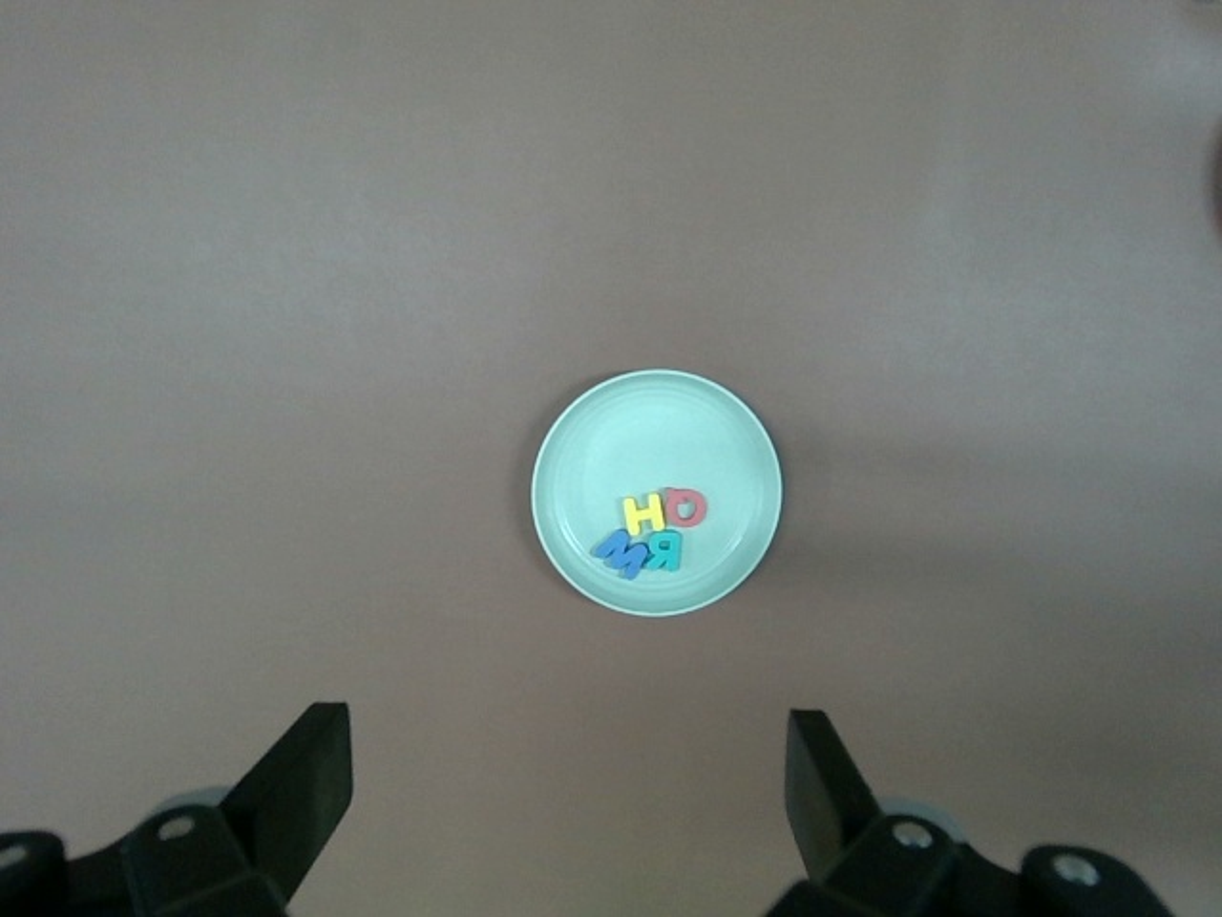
Question: The plate width?
Answer: 19.9 centimeters

